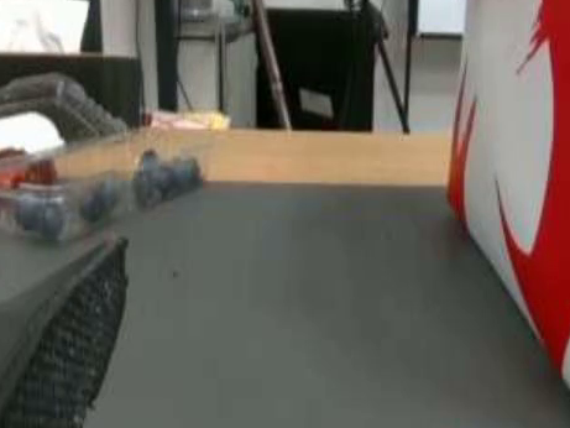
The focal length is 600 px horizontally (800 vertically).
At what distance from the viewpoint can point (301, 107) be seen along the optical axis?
271.0 cm

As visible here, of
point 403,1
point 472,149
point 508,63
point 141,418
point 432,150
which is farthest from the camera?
point 403,1

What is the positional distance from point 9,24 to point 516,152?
0.650 meters

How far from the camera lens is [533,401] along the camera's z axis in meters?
0.252

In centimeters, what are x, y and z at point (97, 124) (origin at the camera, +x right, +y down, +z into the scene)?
(-18.6, -6.7, 61.2)

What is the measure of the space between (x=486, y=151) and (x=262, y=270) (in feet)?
0.488

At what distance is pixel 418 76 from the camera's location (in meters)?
2.758

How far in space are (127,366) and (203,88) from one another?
165.0 cm

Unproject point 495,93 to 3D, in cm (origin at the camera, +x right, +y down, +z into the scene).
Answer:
(12.1, -5.2, 33.7)

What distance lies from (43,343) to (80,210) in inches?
13.92

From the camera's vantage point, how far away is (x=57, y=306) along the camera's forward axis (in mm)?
98

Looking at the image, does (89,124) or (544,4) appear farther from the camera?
(89,124)

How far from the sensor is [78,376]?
104 mm

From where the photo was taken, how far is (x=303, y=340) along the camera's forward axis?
0.988 ft

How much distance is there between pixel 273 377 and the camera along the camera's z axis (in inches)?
10.68

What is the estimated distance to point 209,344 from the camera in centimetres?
29.9

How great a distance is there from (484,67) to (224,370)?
0.677 ft

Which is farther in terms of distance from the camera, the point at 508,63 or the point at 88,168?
the point at 88,168

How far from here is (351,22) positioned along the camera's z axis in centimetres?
237.2

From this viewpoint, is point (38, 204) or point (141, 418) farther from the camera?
point (38, 204)

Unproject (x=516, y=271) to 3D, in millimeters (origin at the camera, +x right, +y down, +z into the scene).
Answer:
(124, 23, 313)

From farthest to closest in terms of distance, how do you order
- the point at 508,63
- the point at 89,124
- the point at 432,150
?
the point at 432,150, the point at 89,124, the point at 508,63

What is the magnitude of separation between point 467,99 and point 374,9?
1.843 meters
